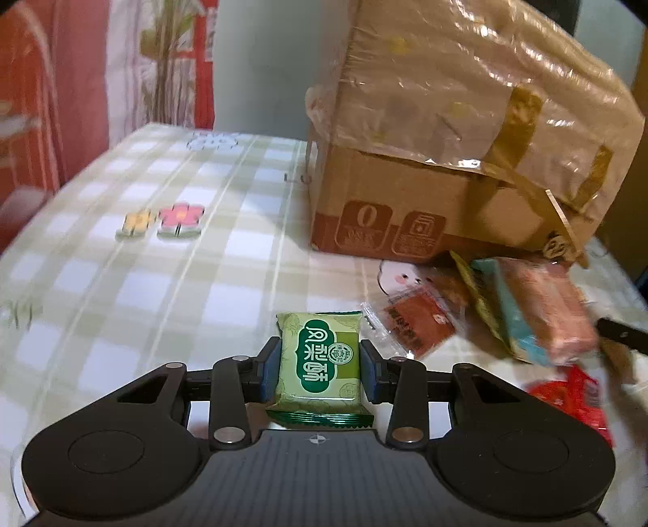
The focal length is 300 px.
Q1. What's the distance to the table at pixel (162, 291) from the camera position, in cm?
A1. 18.2 centimetres

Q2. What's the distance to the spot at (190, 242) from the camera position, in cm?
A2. 21.9 centimetres

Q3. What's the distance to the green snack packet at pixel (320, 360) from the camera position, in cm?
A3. 12.5 centimetres

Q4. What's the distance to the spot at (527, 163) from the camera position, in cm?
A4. 16.7 centimetres

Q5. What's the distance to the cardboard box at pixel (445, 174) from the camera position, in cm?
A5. 18.0 centimetres

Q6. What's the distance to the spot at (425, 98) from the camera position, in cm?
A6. 14.5 centimetres

